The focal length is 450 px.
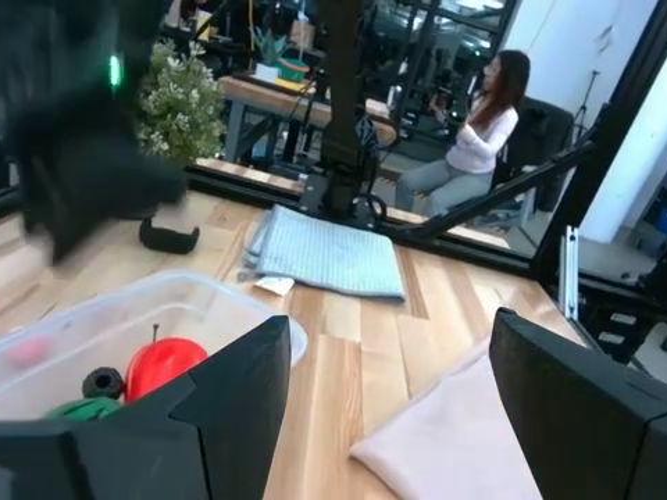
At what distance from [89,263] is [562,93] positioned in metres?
4.994

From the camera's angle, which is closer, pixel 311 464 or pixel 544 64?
pixel 311 464

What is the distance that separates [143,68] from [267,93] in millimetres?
1714

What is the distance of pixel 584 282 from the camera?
0.770 metres

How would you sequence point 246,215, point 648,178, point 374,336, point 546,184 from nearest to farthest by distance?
point 374,336
point 246,215
point 546,184
point 648,178

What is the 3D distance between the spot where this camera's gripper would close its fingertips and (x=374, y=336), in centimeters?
37.7

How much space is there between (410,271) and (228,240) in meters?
0.262

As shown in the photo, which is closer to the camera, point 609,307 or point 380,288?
point 380,288

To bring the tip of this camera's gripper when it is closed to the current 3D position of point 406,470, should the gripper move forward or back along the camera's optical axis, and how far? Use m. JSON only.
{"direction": "forward", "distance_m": 0.204}

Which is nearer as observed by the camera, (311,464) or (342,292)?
(311,464)

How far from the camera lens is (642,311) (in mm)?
776

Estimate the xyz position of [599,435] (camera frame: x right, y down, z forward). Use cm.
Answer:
(3.9, 2.7, 6.4)

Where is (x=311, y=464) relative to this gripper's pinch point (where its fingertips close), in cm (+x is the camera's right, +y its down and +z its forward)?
(-2.8, 13.0, 20.4)

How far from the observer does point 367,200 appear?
72.8 centimetres

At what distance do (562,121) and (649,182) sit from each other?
2.432 m

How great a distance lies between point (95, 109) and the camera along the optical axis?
0.855ft

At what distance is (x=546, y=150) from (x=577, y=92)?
7.694 feet

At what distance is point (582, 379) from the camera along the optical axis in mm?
68

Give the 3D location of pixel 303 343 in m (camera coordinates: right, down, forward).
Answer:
(-0.020, 0.062, 0.299)

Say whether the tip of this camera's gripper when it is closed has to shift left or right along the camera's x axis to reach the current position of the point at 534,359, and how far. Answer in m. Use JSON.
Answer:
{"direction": "right", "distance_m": 0.024}

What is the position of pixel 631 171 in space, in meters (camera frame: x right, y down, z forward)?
(2.714, -0.716, 3.990)

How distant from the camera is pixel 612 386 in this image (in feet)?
0.215

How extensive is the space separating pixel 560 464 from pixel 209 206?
25.14 inches

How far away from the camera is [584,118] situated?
4.445 metres

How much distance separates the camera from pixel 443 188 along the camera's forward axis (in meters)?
2.414

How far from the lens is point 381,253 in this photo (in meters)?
0.654

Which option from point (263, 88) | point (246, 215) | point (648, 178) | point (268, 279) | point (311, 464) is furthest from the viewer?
point (648, 178)
